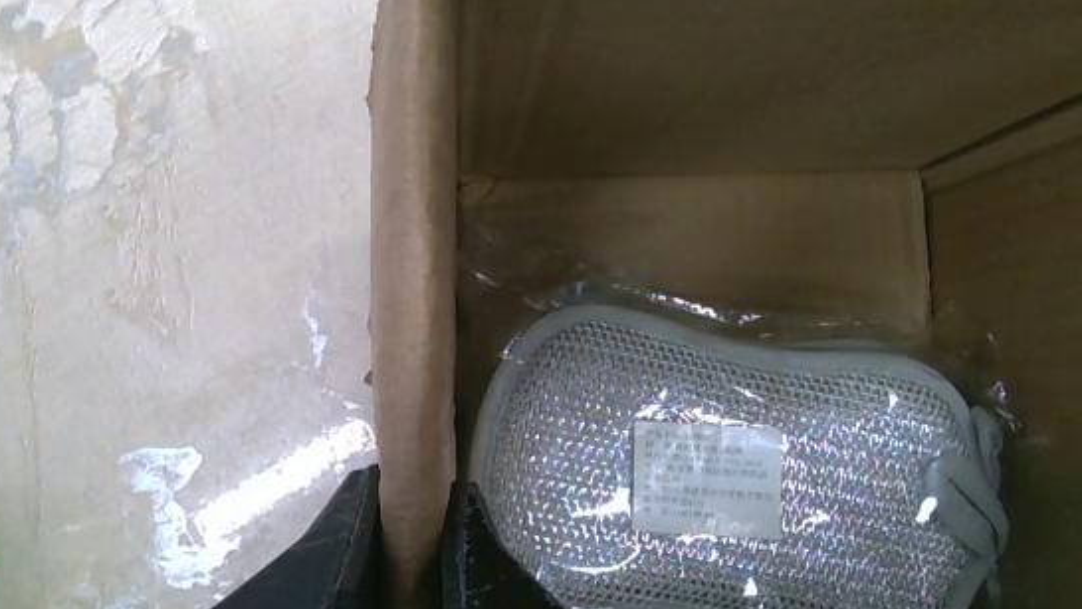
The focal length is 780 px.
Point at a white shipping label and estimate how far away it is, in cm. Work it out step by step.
Location: (706, 479)
Edges: (634, 476), (778, 483)
Apparent size = sqrt((778 - 634)^2 + (483 - 476)^2) = 144 px
True size ≈ 4.0 cm
Depth = focal length * true size / apparent size = 780 * 4.0 / 144 = 21.7 cm
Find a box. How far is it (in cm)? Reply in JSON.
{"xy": [785, 98], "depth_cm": 20.6}
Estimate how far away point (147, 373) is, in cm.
30.6
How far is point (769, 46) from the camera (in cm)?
17.6
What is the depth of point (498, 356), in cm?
23.7
